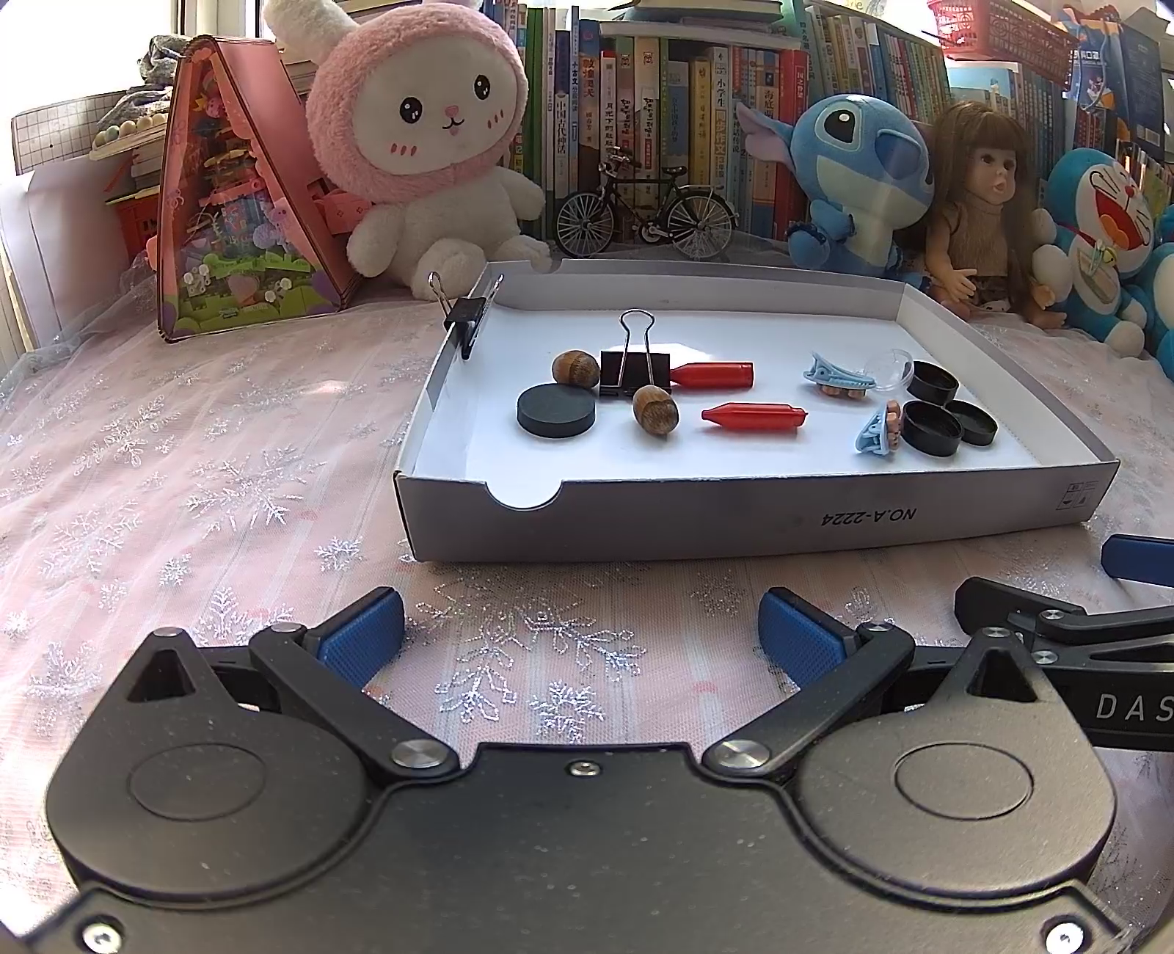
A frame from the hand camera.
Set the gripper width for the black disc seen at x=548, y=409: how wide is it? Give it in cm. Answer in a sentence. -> A gripper closing on the black disc seen at x=548, y=409 needs an opening of about 3.2 cm.
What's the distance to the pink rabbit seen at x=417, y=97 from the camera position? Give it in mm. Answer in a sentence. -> Relative to the camera, the pink rabbit seen at x=417, y=97 sits at a depth of 284 mm.
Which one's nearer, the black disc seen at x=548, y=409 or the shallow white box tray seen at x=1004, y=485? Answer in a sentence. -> The nearer to the camera, of the black disc seen at x=548, y=409 and the shallow white box tray seen at x=1004, y=485, is the shallow white box tray.
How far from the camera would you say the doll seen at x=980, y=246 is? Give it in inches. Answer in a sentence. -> The doll seen at x=980, y=246 is at a depth of 15.9 in.
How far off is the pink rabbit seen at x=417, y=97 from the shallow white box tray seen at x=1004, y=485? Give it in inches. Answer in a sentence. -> The segment joining the shallow white box tray seen at x=1004, y=485 and the pink rabbit seen at x=417, y=97 has a length of 14.9 in.
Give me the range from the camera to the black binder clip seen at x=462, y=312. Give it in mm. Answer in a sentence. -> Relative to the camera, the black binder clip seen at x=462, y=312 sits at a depth of 251 mm.
